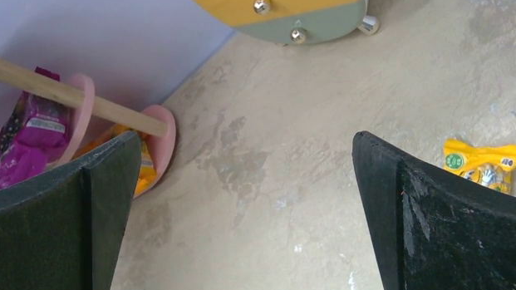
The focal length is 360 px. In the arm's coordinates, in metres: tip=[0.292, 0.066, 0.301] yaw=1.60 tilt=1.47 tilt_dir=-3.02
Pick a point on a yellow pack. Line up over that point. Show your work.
Yellow pack: at (484, 164)
Spot straight below the gripper: (457, 235)
Gap right in the picture ≈ 0.043 m
Gap up in the picture ≈ 0.055 m
Picture right, in the arm's axes = (cos(yaw), sin(yaw)) = (cos(1.60), sin(1.60)) = (-0.029, 1.000)
Picture up, in the arm's axes = (-sin(yaw), cos(yaw)) = (-1.000, -0.029)
Move = gap right × picture right + gap up × picture up = 0.043 × (-0.029, 1.000) + 0.055 × (-1.000, -0.029) = (-0.056, 0.041) m
New position = tip + move = (0.292, 0.066) + (-0.056, 0.041) = (0.236, 0.107) m
Length of the move = √((-0.056)² + 0.041²) = 0.069 m
Lined up already (within 0.02 m)? 0.069 ≥ 0.02, so no
